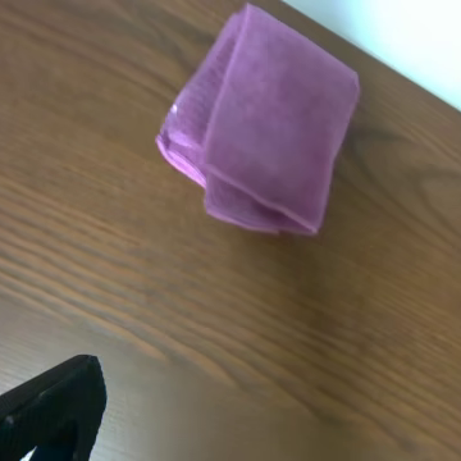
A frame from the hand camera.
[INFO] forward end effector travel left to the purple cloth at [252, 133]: 23.7 cm
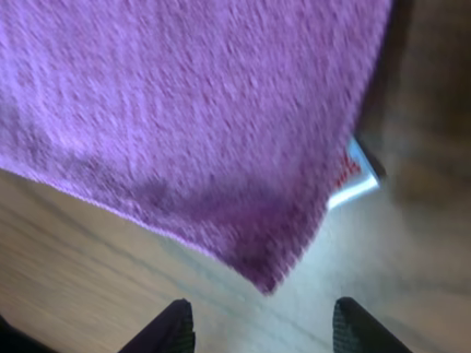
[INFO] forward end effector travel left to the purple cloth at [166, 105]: 5.2 cm
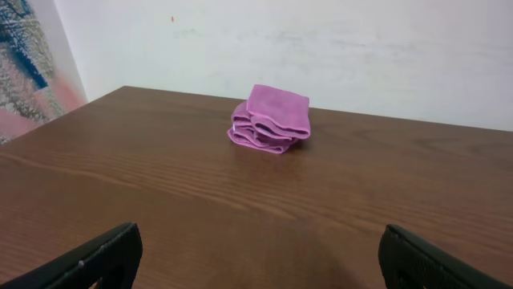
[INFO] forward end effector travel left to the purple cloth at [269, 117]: 31.9 cm
